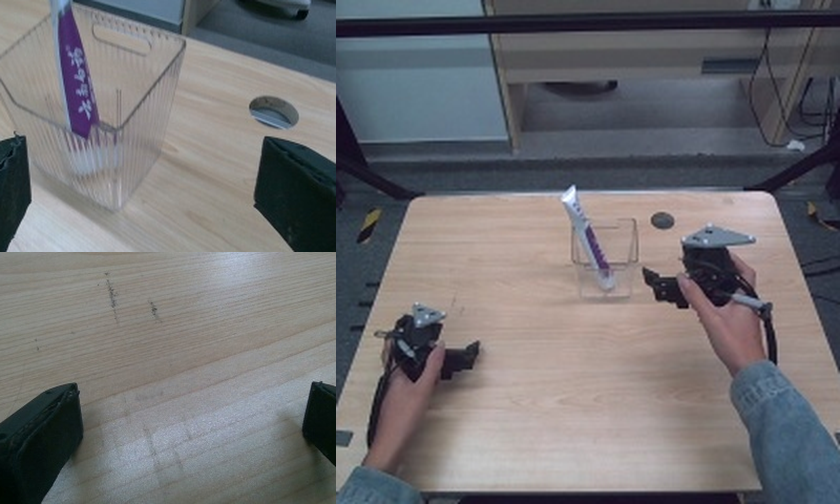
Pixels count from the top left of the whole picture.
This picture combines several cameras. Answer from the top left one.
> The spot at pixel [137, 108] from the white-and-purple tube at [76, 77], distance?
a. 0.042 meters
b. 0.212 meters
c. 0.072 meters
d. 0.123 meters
c
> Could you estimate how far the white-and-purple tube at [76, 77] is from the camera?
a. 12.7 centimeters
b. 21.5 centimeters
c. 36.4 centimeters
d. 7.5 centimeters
b
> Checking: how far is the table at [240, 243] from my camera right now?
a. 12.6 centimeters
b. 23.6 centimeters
b
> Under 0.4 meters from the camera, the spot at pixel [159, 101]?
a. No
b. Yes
b
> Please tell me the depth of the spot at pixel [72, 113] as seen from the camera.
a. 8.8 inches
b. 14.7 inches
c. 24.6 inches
a
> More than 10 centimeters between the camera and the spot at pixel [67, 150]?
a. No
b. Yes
b
